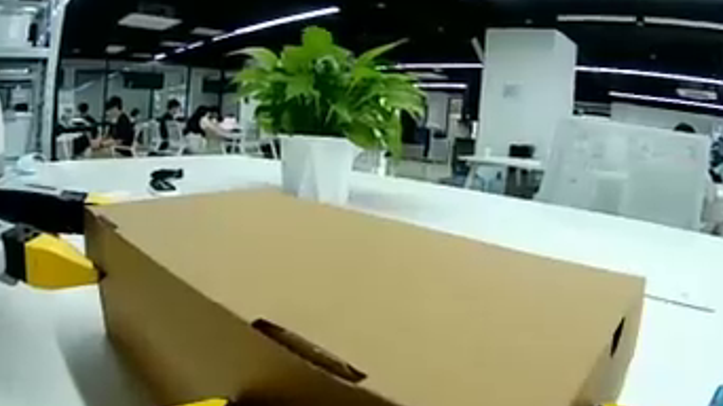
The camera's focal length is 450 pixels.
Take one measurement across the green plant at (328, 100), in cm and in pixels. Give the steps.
Actual size ≈ 17.2 cm
Edge pixels: (322, 135), (338, 45)
Apparent size = √((338 − 322)² + (135 − 45)²) = 91 px
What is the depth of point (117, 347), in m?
0.238
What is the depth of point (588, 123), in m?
1.146
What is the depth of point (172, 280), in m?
0.147
